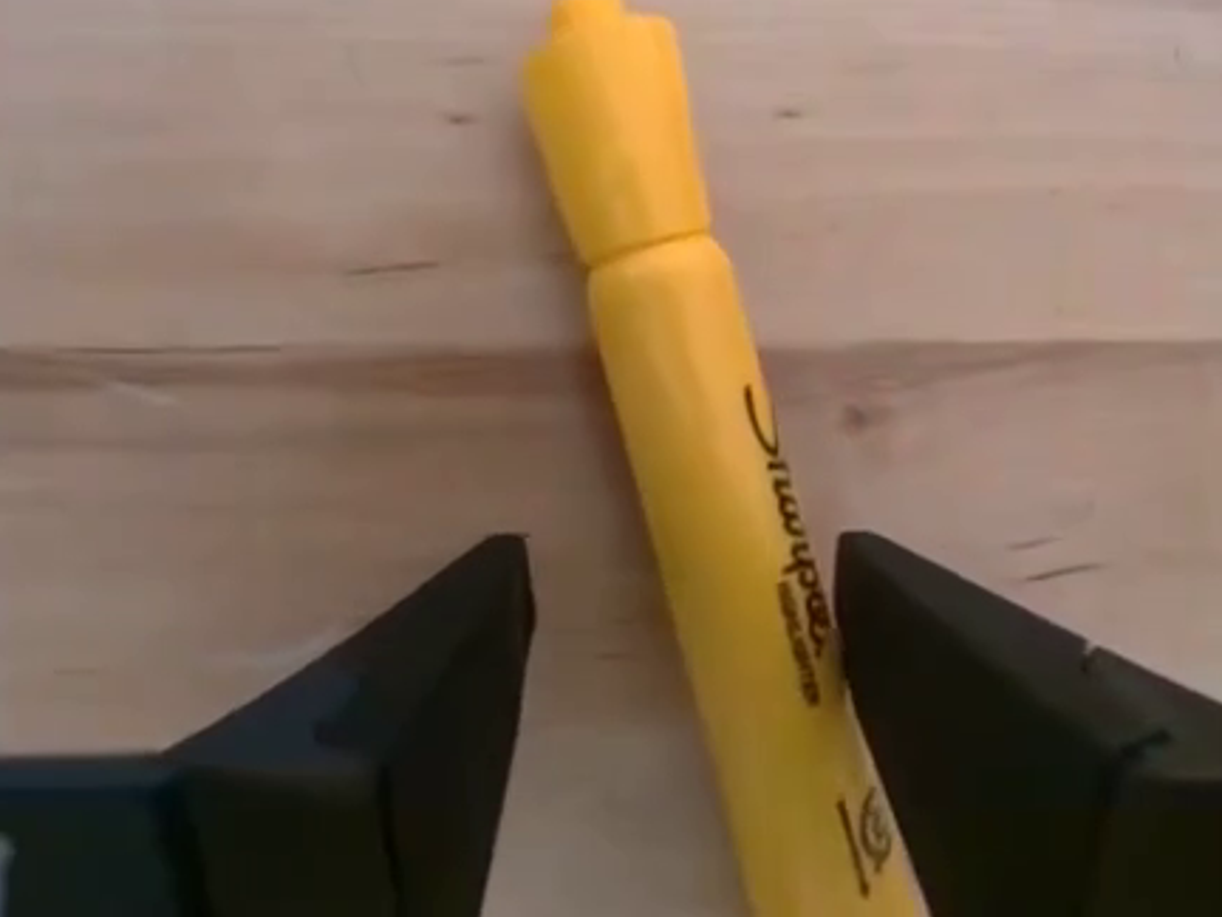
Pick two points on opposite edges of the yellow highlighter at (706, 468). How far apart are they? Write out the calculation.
Real span ~ 1.6 cm
Endpoints: (637, 488), (778, 448)
Apparent span = sqrt((778 - 637)**2 + (488 - 448)**2) = 147 px
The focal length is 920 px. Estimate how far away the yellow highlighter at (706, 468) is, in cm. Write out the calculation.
Distance from the camera = focal length * real span / apparent span = 920 * 1.6 / 147 = 10.0 cm
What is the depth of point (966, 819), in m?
0.077
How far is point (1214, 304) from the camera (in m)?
0.130
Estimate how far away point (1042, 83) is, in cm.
12.3
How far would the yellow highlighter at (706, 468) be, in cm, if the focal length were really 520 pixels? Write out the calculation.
Distance from the camera = focal length * real span / apparent span = 520 * 1.6 / 147 = 5.7 cm
